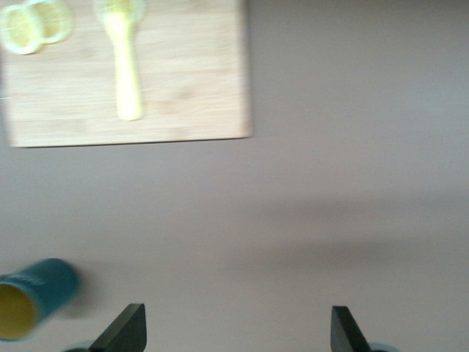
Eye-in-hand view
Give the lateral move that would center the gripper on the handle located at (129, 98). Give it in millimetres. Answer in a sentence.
Measured sideways from the fingers, the position of the handle located at (129, 98) is 178mm to the left.
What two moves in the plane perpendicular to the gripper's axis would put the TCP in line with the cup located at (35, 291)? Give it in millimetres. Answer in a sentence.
The sideways and vertical offset from the gripper's axis to the cup located at (35, 291) is 285mm to the left and 92mm down.
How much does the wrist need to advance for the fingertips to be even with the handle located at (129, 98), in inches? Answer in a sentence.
The forward offset of the handle located at (129, 98) from the gripper's fingertips along the gripper's pointing direction is 12in.
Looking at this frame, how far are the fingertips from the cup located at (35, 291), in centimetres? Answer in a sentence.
Distance from the claw tips to the cup located at (35, 291) is estimated at 38cm.
